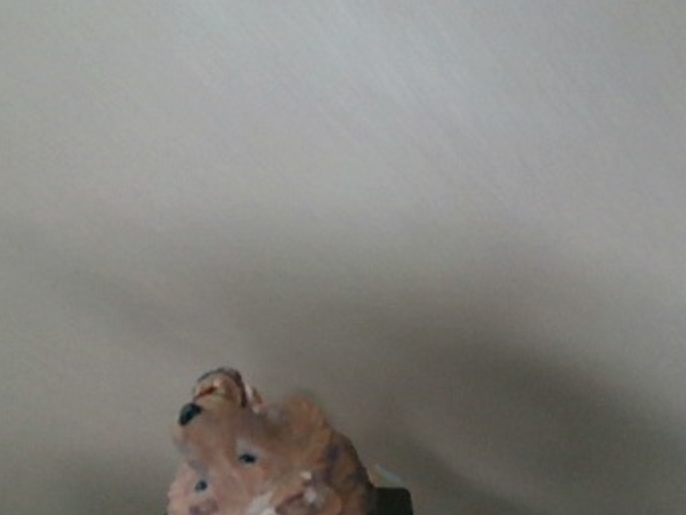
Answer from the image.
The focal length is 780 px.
Estimate the distance between the camera and the spot at (116,398). Use millimetres.
Answer: 229 mm
Could you estimate how far the spot at (296,318) is from the camera? Use millimetres.
Answer: 220 mm
Quick one: depth of the spot at (186,390)? Use millimetres.
Answer: 226 mm
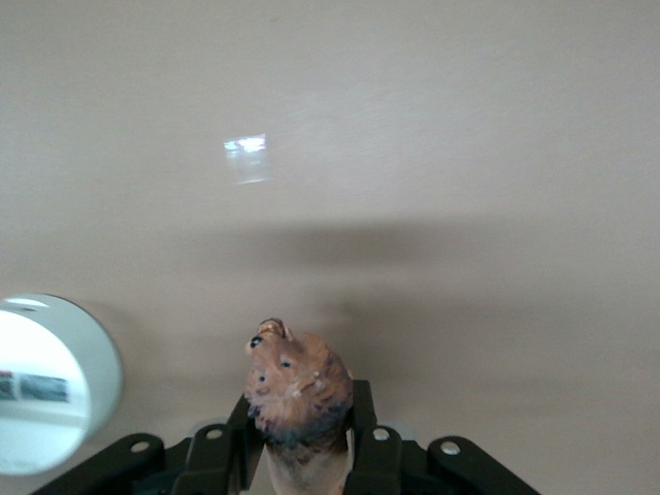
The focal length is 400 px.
Estimate the distance between the camera and the spot at (244,269). Use millimetres.
Answer: 275 mm
Could you estimate how far the spot at (540,441) is from the camera? Use millimetres.
Answer: 285 mm
Quick one: depth of the spot at (36,271)? Use millimetres.
Answer: 285 mm
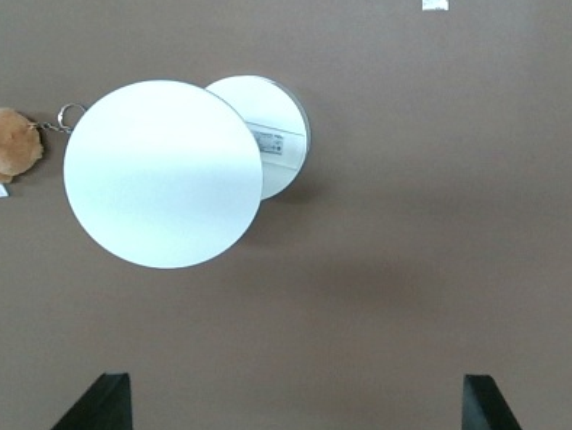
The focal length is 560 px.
Estimate the distance between the camera and the spot at (16,230). Use millimetres.
Answer: 607 mm
Could you estimate how far the spot at (282,185) is from the camera? Use millimetres.
Answer: 525 mm
Quick one: depth of the spot at (405,353)? Use millimetres.
Answer: 591 mm
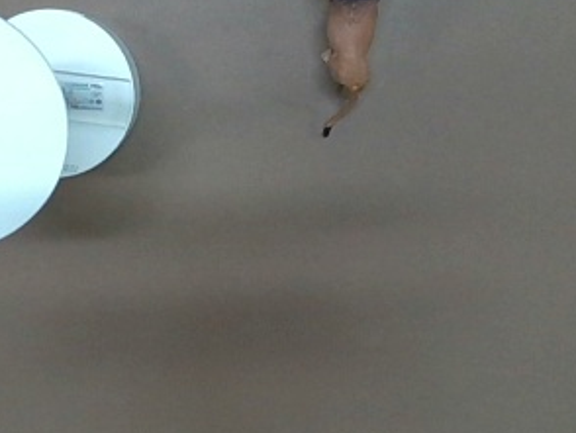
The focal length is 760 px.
Estimate the distance between the camera and the spot at (357,287). Use millimetres.
Answer: 590 mm
Could you estimate how far the spot at (557,144) is from the camera? Use millimetres.
Answer: 578 mm
Quick one: depth of the spot at (341,55)? Use millimetres.
Answer: 503 mm
